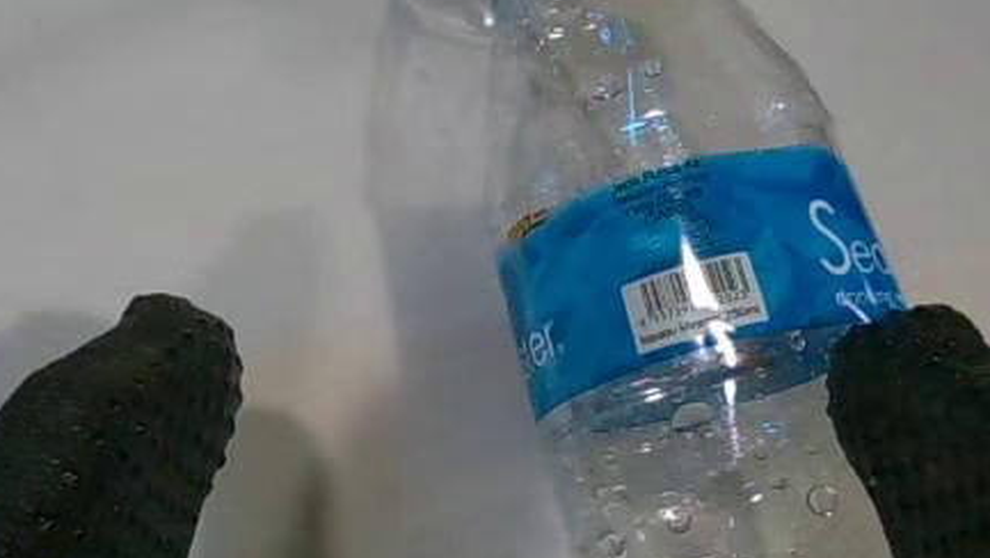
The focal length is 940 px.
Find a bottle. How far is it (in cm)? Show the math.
Pixel: (691, 252)
Edge pixels: (521, 370), (896, 285)
Apparent size = √((896 - 521)² + (370 - 285)²) = 385 px
Real size ≈ 4.8 cm
Depth = focal length × real size / apparent size = 940 × 4.8 / 385 = 11.7 cm
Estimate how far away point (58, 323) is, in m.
0.13
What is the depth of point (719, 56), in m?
0.13
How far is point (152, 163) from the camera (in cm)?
14.0
